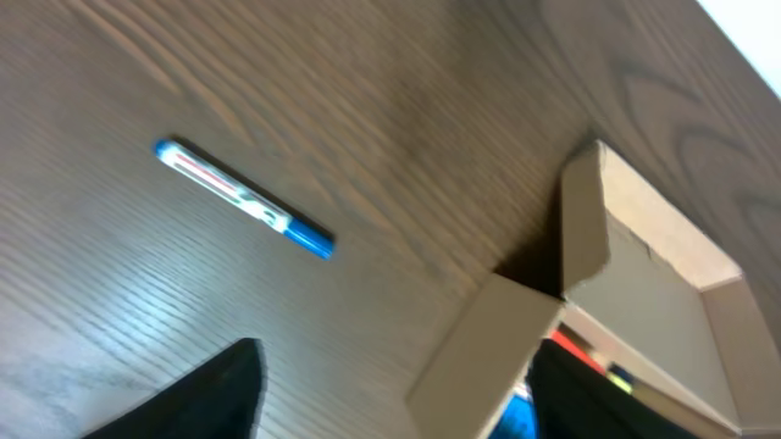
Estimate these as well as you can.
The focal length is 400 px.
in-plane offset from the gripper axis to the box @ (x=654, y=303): 21 cm right / 12 cm down
